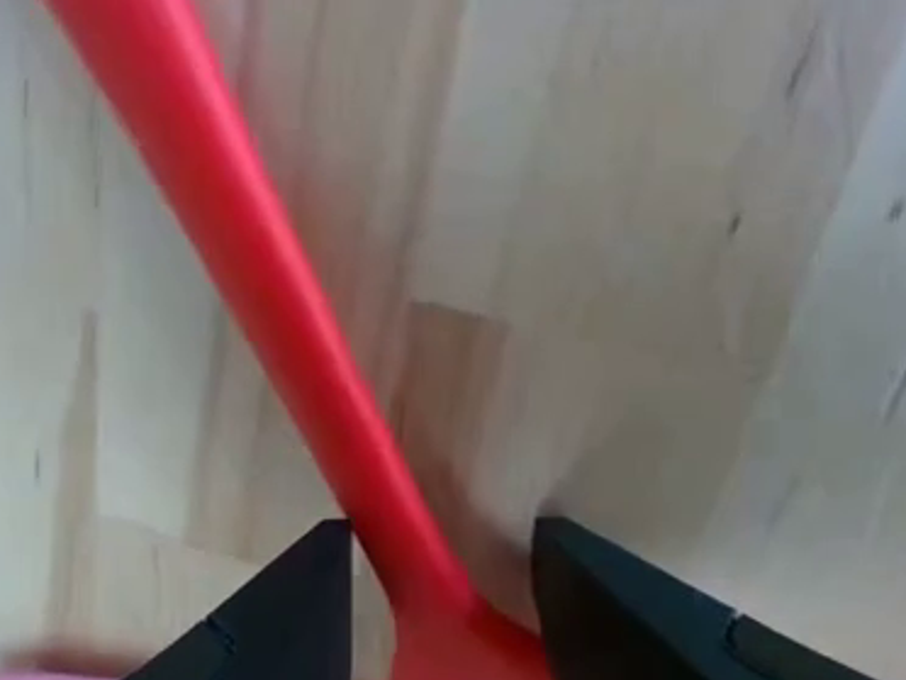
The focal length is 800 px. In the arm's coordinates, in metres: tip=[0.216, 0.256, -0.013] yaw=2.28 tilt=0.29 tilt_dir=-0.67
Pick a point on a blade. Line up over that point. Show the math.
Blade: pixel (434, 588)
Where the gripper would land: (462, 559)
Error right in the image ~ -0.002 m
Error up in the image ~ 0.001 m
Image right, in the arm's axes = (cos(yaw), sin(yaw)) = (cos(2.28), sin(2.28)) = (-0.651, 0.759)
Image up, in the arm's axes = (-sin(yaw), cos(yaw)) = (-0.759, -0.651)
Move = error right * image right + error up * image up = -0.002 * (-0.651, 0.759) + 0.001 * (-0.759, -0.651) = (0.001, -0.002) m
Target = tip + move = (0.216, 0.256) + (0.001, -0.002) = (0.217, 0.254) m
Distance to move = sqrt(0.001**2 + (-0.002)**2) = 0.002 m
Lined up before moving (within 0.02 m)? 0.002 < 0.02, so yes
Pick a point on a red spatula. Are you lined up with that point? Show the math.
Red spatula: pixel (269, 281)
Where the gripper would land: (462, 559)
Error right in the image ~ -0.020 m
Error up in the image ~ 0.040 m
Image right, in the arm's axes = (cos(yaw), sin(yaw)) = (cos(2.28), sin(2.28)) = (-0.651, 0.759)
Image up, in the arm's axes = (-sin(yaw), cos(yaw)) = (-0.759, -0.651)
Move = error right * image right + error up * image up = -0.020 * (-0.651, 0.759) + 0.040 * (-0.759, -0.651) = (-0.017, -0.041) m
Target = tip + move = (0.216, 0.256) + (-0.017, -0.041) = (0.199, 0.215) m
Distance to move = sqrt((-0.017)**2 + (-0.041)**2) = 0.044 m
Lined up (within 0.02 m)? 0.044 >= 0.02, so no
